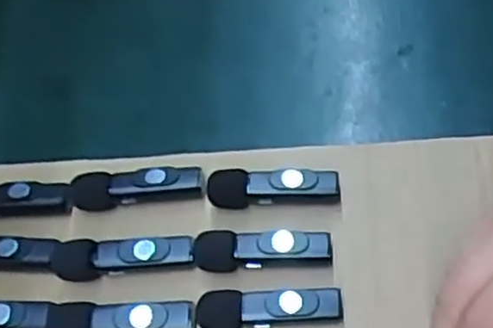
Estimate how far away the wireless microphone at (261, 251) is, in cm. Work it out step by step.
Edges: (191, 252), (332, 250)
True size across the view ≈ 6.7 cm
Size in pixels = √((332 − 191)² + (252 − 250)²) = 141 px
Focal length ≈ 680 px
Depth = focal length × true size / size in pixels = 680 × 6.7 / 141 = 32.3 cm
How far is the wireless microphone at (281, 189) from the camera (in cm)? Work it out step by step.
Edges: (206, 190), (339, 187)
True size across the view ≈ 6.6 cm
Size in pixels = √((339 − 206)² + (190 − 187)²) = 133 px
Depth = focal length × true size / size in pixels = 680 × 6.6 / 133 = 33.7 cm
